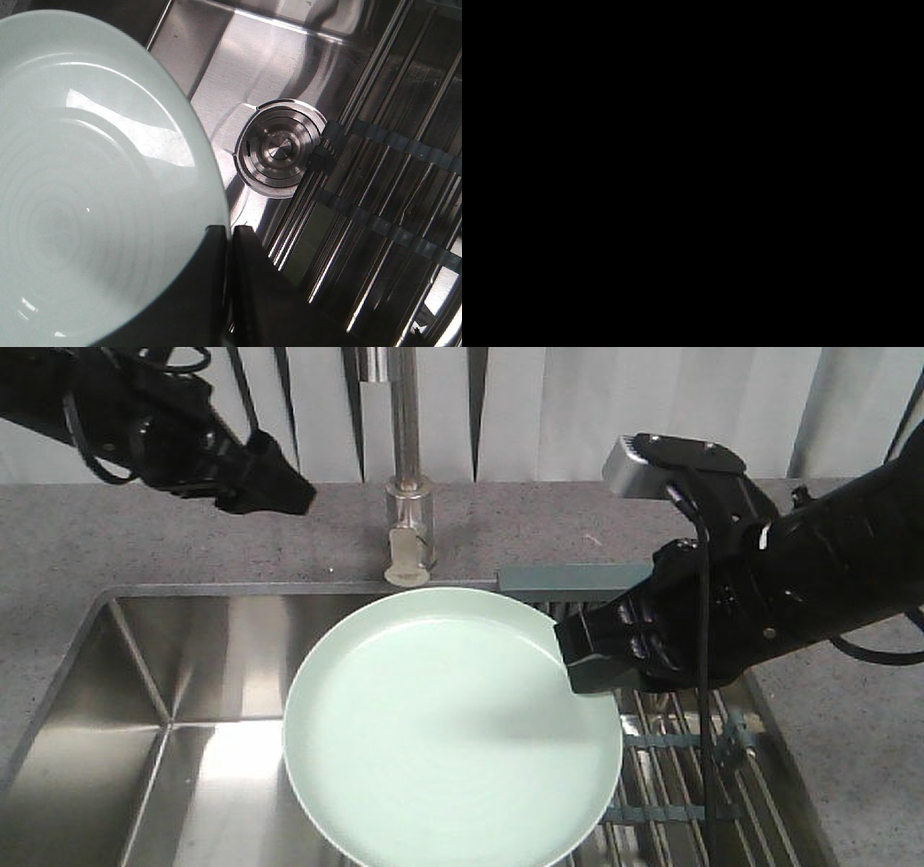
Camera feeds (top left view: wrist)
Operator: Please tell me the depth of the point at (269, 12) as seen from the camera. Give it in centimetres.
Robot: That's 51 cm.
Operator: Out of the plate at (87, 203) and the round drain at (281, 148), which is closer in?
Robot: Looks like the plate.
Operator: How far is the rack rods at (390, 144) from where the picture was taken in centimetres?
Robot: Maybe 30 cm.
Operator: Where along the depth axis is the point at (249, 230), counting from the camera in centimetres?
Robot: Looks like 11 cm.
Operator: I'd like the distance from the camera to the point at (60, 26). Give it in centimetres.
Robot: About 14 cm from the camera.
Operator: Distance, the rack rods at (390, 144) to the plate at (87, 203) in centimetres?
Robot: ~24 cm
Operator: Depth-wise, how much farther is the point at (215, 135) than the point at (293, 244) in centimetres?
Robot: About 24 cm.
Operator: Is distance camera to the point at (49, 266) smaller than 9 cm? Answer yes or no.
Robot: No
